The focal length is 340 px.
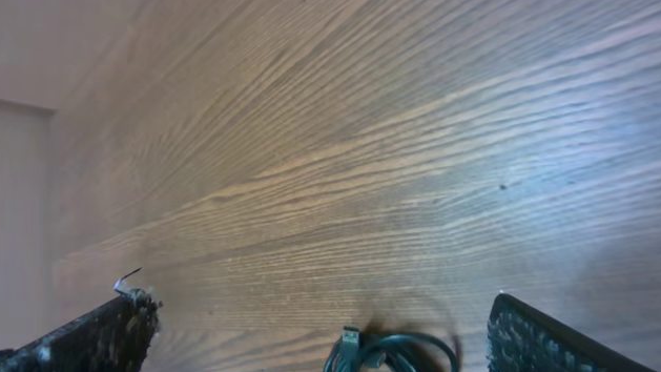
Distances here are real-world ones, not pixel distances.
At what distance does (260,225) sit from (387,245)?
0.152 m

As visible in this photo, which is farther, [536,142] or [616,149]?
[536,142]

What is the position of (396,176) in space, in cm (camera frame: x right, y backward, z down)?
(5.3, -27.3, -0.8)

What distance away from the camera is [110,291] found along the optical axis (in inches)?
23.31

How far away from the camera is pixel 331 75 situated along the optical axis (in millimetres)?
319

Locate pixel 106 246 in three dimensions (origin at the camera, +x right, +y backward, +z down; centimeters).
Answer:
(-41.1, -61.6, 11.1)

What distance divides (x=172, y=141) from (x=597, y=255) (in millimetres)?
492

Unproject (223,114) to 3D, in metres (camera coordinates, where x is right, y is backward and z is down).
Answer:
(-0.132, -0.418, -0.089)

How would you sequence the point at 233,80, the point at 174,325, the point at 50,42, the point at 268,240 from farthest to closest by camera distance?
the point at 50,42, the point at 174,325, the point at 233,80, the point at 268,240

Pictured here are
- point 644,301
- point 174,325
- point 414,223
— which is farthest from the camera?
point 174,325

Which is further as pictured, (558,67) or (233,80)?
(233,80)

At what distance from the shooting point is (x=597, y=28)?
200 millimetres

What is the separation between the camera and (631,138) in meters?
0.189

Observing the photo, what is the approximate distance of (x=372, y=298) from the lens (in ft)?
0.917

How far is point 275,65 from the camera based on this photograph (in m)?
0.366

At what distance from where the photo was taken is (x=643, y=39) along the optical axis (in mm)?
188

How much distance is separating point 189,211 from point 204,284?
9.8 cm

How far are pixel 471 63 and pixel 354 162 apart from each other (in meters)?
0.117

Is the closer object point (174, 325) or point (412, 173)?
point (412, 173)

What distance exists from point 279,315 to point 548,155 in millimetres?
273

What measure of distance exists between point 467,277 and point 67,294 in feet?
2.782

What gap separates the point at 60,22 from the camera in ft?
1.938

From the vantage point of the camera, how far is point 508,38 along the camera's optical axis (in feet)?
0.752
